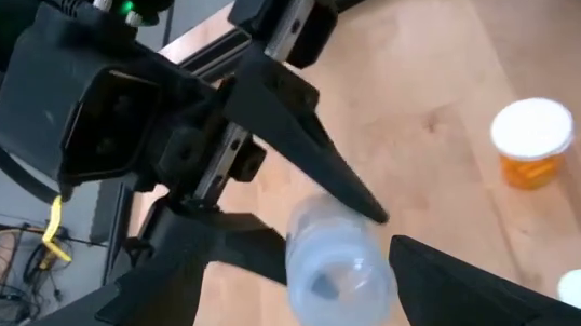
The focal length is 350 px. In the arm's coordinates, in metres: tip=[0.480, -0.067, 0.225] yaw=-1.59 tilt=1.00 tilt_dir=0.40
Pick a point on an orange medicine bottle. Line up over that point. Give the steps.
Orange medicine bottle: at (531, 133)
Going straight down, the gripper lands at: (303, 251)
Gap right in the picture ≈ 0.096 m
Gap up in the picture ≈ 0.110 m
Picture right, in the arm's axes = (cos(yaw), sin(yaw)) = (cos(-1.59), sin(-1.59)) = (-0.019, -1.000)
Picture up, in the arm's axes = (-sin(yaw), cos(yaw)) = (1.000, -0.019)
Move = gap right · picture right + gap up · picture up = 0.096 · (-0.019, -1.000) + 0.110 · (1.000, -0.019) = (0.108, -0.098) m
New position = tip + move = (0.480, -0.067) + (0.108, -0.098) = (0.588, -0.165) m
Distance to move = √(0.108² + (-0.098)²) = 0.146 m
Lined up already (within 0.02 m)? 0.146 ≥ 0.02, so no
